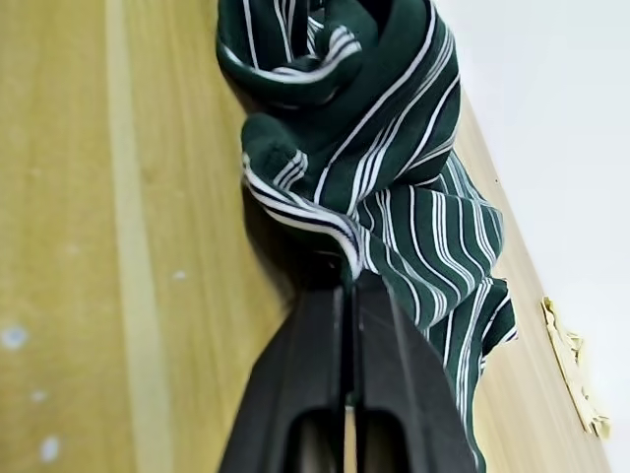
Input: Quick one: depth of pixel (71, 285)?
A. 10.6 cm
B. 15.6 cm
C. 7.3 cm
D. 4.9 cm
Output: C. 7.3 cm
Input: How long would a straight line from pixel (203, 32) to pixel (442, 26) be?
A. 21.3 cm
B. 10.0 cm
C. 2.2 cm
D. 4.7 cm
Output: B. 10.0 cm
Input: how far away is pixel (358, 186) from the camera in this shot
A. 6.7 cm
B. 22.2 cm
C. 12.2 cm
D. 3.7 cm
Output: C. 12.2 cm
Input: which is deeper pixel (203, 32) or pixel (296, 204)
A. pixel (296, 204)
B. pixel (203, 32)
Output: B. pixel (203, 32)
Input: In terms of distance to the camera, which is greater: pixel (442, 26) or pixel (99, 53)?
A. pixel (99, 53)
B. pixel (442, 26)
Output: B. pixel (442, 26)
